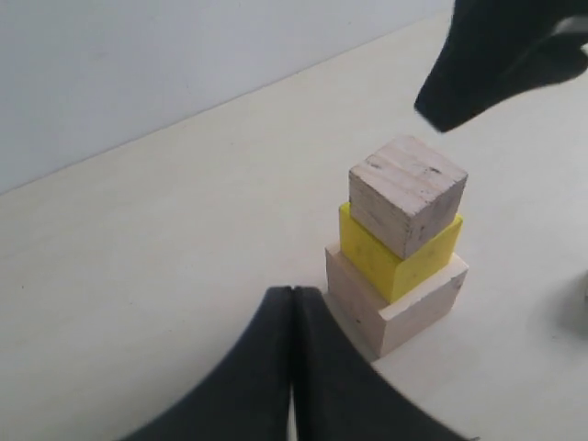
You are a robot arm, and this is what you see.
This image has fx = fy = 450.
How far is it from the large pale wooden cube at (387,325) over to the top small cube at (405,188)? No need to be exact. Don't use digits. -> Twelve centimetres
What's the camera depth reading for the yellow cube at (392,276)? No need to be exact. Don't use digits. -> Thirty centimetres
Tell me if the top small cube at (405,188) is wider than 10 centimetres. -> No
What distance separates the large pale wooden cube at (387,325) from the camera? No need to be exact. Don't use digits. -> Thirty-three centimetres
Checking: how far is the top small cube at (405,188) from my camera right now? No need to be exact. Don't use digits. -> Twenty-six centimetres
